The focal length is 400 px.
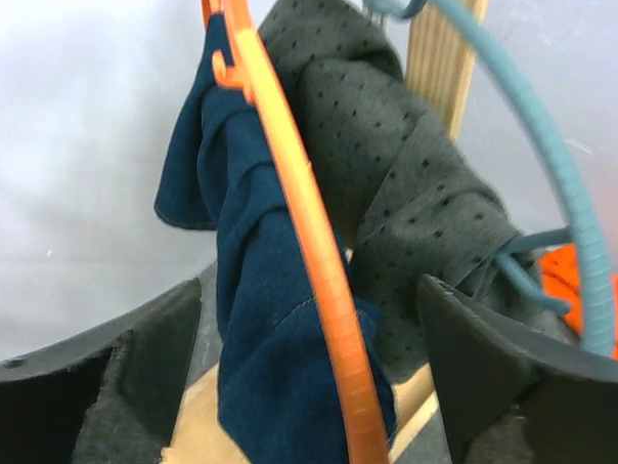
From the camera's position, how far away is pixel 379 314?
0.227 metres

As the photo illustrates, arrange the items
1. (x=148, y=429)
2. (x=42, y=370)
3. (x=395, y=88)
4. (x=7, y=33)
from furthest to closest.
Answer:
(x=7, y=33) → (x=395, y=88) → (x=148, y=429) → (x=42, y=370)

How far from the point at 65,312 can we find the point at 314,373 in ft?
1.636

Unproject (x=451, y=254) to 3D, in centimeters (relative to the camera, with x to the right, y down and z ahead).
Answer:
(7.0, 1.1, 19.6)

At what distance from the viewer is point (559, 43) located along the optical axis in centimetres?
50.2

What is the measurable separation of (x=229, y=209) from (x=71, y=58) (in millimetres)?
272

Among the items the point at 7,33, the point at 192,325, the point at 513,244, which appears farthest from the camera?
the point at 7,33

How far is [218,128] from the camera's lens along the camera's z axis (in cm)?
27.9

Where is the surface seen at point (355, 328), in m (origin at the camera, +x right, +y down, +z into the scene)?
(0.013, 0.028, 0.115)

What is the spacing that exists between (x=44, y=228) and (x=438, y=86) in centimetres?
43.9

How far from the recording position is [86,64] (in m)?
0.397

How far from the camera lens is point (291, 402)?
0.165 metres

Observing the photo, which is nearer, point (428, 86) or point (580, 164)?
point (428, 86)

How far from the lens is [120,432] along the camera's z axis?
8.7cm

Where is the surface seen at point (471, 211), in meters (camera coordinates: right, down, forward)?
(0.080, -0.010, 0.198)

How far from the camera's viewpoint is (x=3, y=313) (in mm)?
472

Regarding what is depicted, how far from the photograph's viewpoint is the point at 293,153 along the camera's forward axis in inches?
5.01

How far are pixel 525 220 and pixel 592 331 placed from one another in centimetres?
60.2

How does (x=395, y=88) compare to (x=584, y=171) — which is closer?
(x=395, y=88)

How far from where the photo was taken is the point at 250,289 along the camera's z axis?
217 mm

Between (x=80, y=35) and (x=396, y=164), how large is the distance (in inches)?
13.37

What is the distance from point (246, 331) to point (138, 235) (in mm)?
407

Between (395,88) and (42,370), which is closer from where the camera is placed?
(42,370)
